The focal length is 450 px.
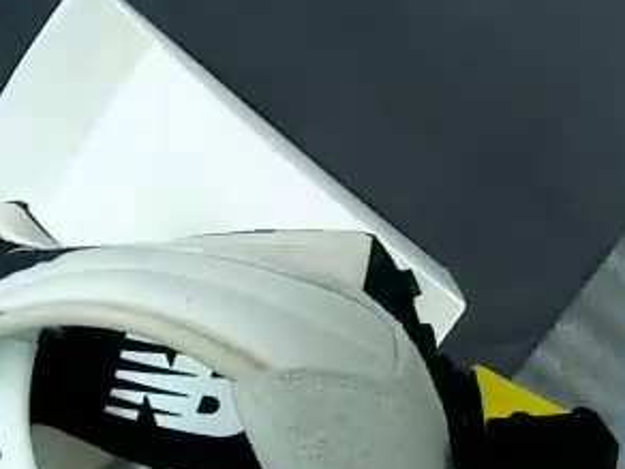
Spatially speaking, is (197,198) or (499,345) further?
(197,198)

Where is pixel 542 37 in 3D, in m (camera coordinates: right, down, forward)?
(0.204, -0.183, 0.347)

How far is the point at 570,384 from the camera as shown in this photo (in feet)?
1.185

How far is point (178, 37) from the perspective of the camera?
16.62 inches

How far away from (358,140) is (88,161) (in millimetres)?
295

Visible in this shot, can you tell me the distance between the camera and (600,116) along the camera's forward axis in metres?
0.340

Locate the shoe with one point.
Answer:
(324,422)

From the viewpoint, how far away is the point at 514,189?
1.188ft

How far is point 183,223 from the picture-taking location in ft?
1.389

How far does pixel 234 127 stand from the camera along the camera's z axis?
0.409 metres

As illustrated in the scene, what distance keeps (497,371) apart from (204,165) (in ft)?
1.079

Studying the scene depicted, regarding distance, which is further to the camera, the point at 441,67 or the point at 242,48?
the point at 242,48

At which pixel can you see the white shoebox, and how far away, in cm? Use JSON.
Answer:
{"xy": [168, 142], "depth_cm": 42.4}

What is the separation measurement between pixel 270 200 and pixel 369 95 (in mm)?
127

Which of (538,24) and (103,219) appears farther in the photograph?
(103,219)

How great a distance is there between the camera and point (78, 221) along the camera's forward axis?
45.4 cm

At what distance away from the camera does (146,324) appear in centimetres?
8.0

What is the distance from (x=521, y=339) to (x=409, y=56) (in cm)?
27.5

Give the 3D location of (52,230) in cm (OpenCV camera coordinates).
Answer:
(-30.7, 0.2, 46.4)
